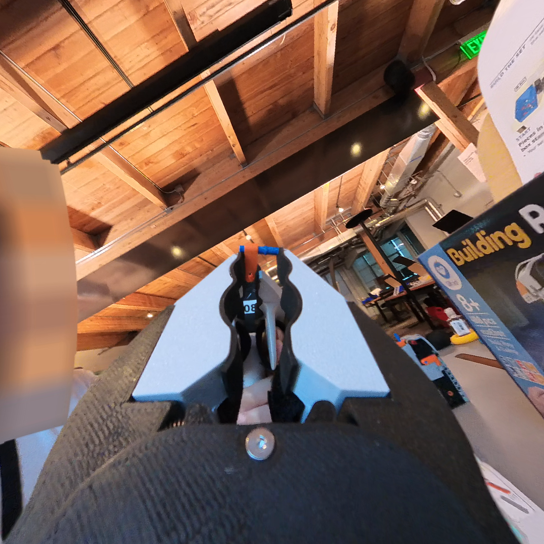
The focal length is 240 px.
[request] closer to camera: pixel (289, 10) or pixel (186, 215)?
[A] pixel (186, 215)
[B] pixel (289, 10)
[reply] [B] pixel (289, 10)
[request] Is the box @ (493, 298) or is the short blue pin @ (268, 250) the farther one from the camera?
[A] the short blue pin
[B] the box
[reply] [B] the box
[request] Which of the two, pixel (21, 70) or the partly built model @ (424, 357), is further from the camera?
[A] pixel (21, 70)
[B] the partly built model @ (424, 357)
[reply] [A] pixel (21, 70)
